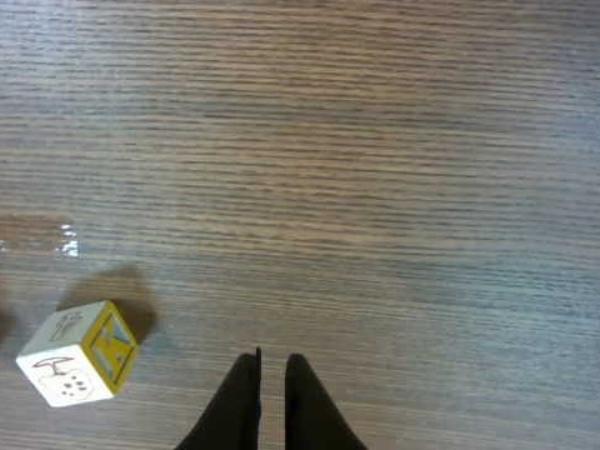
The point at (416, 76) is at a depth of 13.2 centimetres.
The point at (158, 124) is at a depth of 13.8 centimetres.
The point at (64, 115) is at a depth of 13.6 centimetres.
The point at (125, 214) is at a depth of 15.4 centimetres.
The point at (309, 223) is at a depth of 15.5 centimetres.
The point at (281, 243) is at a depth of 16.0 centimetres.
